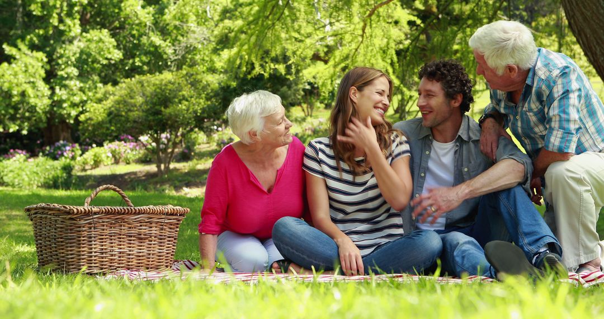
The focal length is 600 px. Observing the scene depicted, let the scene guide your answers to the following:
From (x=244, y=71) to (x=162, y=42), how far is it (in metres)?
10.2

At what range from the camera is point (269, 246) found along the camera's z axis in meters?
3.55

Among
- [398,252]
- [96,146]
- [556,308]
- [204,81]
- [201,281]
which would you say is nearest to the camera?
[556,308]

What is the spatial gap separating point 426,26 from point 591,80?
11877 millimetres

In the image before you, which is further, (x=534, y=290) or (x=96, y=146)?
(x=96, y=146)

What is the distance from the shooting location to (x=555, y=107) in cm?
321

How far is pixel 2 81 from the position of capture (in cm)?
1469

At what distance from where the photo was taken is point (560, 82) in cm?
324

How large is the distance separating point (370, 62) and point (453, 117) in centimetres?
329

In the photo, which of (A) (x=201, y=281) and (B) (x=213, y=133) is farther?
(B) (x=213, y=133)

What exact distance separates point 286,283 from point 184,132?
11530 mm

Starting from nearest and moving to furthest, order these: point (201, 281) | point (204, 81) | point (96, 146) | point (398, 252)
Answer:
point (201, 281)
point (398, 252)
point (204, 81)
point (96, 146)

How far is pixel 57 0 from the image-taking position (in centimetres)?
1495

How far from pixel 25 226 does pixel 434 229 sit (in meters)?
5.33

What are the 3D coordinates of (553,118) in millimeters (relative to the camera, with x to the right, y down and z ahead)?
(1333, -218, 3197)

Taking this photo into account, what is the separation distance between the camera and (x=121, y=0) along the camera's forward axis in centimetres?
1627

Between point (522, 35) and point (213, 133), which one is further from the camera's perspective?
point (213, 133)

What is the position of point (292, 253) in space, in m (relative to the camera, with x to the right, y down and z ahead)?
(-0.05, 0.50, 3.21)

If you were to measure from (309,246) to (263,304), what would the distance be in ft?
5.34

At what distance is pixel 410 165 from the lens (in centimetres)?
363

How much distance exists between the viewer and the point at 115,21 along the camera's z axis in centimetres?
1697

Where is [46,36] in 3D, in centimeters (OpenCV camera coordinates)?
(-671, -322, 1584)

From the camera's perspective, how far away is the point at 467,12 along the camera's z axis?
7574mm
